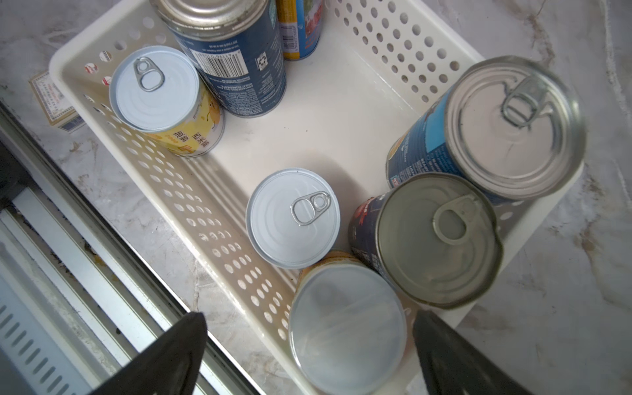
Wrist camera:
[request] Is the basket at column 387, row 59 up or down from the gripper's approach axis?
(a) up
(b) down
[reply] (a)
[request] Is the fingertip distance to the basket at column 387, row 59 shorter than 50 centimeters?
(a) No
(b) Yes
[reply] (b)
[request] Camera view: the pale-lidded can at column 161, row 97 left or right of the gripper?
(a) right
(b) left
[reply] (b)
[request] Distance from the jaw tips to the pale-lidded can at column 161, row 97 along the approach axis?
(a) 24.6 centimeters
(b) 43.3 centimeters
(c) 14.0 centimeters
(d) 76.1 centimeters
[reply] (c)
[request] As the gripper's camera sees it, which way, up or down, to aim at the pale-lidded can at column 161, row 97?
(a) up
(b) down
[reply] (a)
